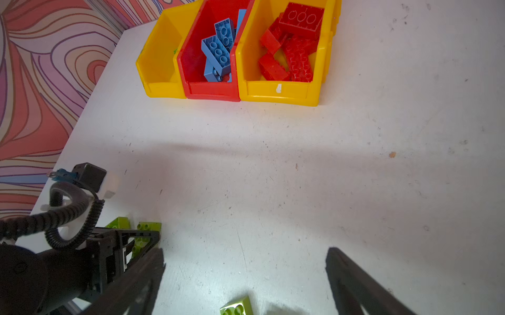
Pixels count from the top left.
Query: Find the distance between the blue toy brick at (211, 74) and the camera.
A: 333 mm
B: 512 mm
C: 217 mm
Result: A
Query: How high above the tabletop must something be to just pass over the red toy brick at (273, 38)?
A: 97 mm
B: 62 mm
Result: B
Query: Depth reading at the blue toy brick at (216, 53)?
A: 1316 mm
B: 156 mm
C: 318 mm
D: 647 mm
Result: C
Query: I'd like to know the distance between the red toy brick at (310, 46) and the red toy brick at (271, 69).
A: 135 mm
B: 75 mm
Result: B
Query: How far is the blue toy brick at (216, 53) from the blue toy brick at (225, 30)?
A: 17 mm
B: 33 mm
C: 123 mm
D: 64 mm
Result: D
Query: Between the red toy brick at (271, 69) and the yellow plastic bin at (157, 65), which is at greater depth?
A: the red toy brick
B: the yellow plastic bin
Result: B
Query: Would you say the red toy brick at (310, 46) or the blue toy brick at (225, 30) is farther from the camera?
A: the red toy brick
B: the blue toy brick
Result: B
